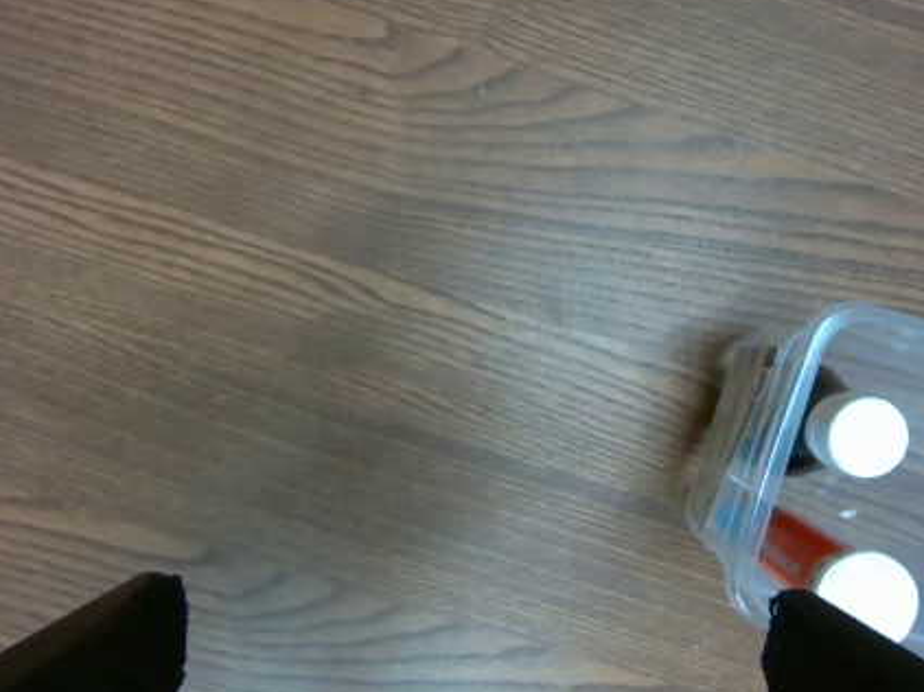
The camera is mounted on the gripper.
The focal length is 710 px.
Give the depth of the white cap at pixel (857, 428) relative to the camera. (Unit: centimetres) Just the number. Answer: 25.7
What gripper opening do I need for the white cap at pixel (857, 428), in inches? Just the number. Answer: 1.4
